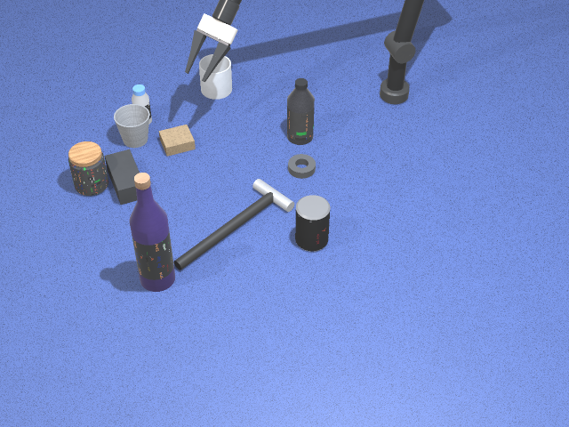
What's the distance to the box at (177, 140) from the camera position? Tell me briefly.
About 2.17 metres from the camera.
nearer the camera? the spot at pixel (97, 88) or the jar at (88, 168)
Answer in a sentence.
I'd say the jar at (88, 168).
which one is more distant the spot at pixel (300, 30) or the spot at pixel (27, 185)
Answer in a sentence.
The spot at pixel (300, 30) is deeper.
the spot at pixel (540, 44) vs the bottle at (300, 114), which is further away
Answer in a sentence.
The spot at pixel (540, 44) is the more distant one.
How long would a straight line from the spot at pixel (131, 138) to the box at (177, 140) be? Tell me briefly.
Close to 0.11 metres.
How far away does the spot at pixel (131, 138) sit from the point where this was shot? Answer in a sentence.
The spot at pixel (131, 138) sits about 2.17 metres away.
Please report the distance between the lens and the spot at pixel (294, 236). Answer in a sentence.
It's about 2.00 metres away.
